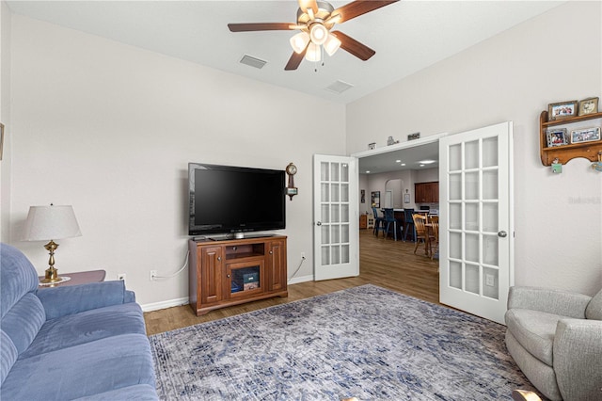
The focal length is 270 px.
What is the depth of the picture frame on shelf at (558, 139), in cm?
238.3
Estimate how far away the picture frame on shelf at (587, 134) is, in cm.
224.0
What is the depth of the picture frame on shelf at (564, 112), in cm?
235.5
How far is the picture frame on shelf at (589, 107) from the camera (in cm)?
222.9
